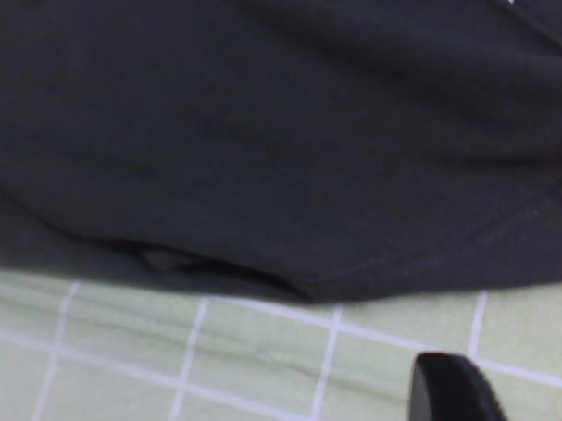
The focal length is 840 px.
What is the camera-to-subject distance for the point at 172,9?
33.5cm

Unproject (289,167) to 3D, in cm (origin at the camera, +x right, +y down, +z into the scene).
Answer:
(0.3, -1.7, 32.0)

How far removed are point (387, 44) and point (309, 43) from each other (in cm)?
3.0

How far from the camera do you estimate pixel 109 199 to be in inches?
12.56

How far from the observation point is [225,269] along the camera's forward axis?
315mm

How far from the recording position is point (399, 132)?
0.322m

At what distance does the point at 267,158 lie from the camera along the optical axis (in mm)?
321

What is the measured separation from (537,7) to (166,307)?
18.3cm

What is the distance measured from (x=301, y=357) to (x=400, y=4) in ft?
0.466

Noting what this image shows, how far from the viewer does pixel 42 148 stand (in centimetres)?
32.5

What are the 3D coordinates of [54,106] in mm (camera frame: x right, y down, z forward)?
(-91, -41, 331)

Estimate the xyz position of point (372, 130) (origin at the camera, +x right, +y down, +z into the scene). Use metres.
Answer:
(0.035, -0.031, 0.323)

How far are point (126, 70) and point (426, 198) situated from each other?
0.128 m

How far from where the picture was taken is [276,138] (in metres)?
0.324

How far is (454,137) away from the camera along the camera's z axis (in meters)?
0.321

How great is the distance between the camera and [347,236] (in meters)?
0.315

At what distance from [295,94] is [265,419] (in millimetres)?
123

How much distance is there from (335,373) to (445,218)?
0.230 feet
